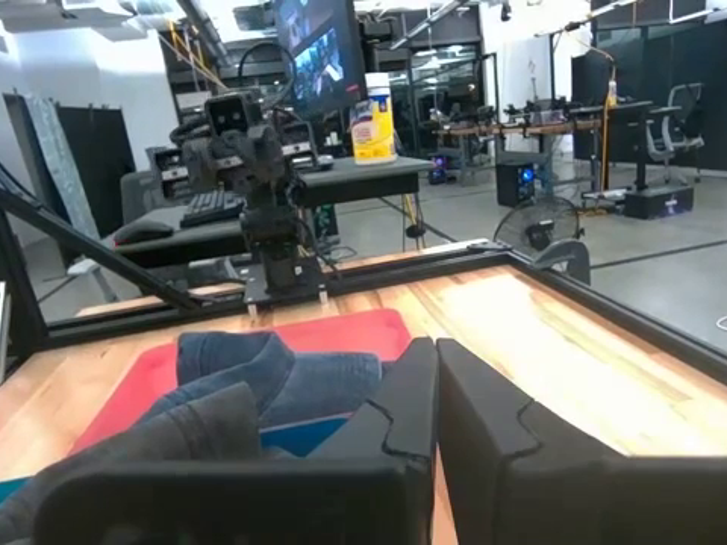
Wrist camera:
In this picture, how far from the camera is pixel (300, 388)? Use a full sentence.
The estimated depth of pixel (300, 388) from the camera is 39.0 cm.
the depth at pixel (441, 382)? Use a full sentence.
Along the camera's viewing axis, pixel (441, 382) is 8.6 cm out.
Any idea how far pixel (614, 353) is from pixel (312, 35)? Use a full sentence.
The straight-line distance between pixel (614, 353) and pixel (312, 35) is 103.5 cm.
